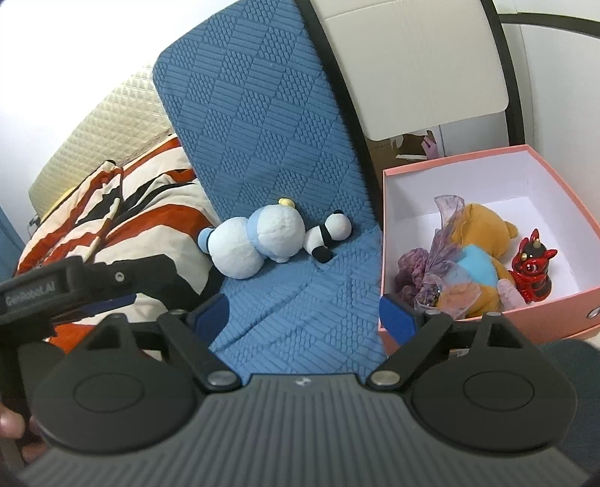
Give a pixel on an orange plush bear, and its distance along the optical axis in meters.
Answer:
(483,258), 0.302 meters

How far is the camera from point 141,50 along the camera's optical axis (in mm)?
786

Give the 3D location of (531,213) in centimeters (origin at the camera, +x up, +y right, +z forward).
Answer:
(5.6, 40.7, 38.2)

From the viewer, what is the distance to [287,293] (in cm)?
48.8

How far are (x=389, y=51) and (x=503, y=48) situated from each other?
0.210 meters

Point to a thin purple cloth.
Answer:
[435, 262]

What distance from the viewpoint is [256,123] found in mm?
454

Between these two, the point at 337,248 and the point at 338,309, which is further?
the point at 337,248

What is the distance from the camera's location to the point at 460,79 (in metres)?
0.342

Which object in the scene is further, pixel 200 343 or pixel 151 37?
pixel 151 37

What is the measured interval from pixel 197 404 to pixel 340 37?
1.535 feet

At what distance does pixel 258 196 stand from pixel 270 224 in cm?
7.4

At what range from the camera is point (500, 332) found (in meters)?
0.076

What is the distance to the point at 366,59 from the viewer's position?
357 mm

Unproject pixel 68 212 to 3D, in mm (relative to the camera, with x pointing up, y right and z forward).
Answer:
(129, -965, 820)

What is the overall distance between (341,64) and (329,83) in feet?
0.127

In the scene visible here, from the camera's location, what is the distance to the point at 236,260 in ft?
1.748

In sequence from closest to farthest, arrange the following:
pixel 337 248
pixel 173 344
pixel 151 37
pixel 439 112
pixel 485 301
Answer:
pixel 173 344
pixel 485 301
pixel 439 112
pixel 337 248
pixel 151 37

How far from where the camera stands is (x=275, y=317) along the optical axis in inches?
17.82
